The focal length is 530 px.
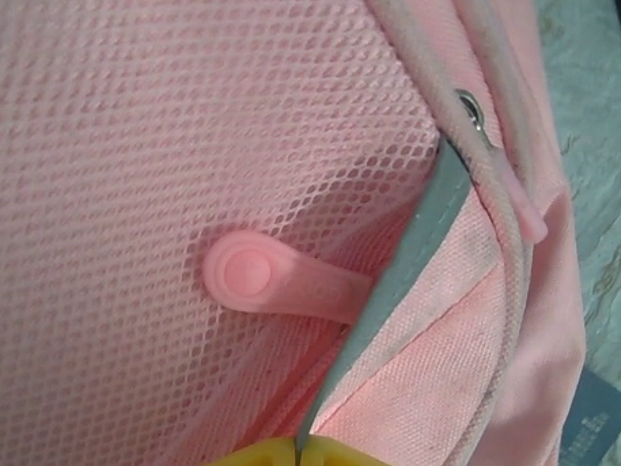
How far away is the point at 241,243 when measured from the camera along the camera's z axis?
99 mm

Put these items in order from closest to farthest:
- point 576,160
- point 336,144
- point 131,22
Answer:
1. point 131,22
2. point 336,144
3. point 576,160

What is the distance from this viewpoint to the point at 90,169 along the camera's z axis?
0.09 meters

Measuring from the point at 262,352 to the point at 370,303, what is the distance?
0.02m

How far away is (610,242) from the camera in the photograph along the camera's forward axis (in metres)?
0.25

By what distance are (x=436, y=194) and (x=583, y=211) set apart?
15.4 centimetres

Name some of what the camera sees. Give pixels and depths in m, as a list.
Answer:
- slim grey-blue stick [405,261]: 0.108 m

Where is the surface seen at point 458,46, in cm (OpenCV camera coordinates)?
(3.4, -4.3, 12.8)

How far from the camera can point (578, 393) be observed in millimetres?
244

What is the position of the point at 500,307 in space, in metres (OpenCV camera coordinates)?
(0.044, 0.017, 0.125)

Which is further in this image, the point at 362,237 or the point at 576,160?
the point at 576,160

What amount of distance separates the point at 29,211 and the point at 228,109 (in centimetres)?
3.8

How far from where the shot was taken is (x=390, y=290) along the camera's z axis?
106 millimetres

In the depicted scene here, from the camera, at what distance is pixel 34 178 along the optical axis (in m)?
0.08

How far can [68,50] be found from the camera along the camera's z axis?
8.2 cm

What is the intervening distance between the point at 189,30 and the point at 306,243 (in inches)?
1.76

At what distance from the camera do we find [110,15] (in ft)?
0.28

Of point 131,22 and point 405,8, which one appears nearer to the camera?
point 131,22
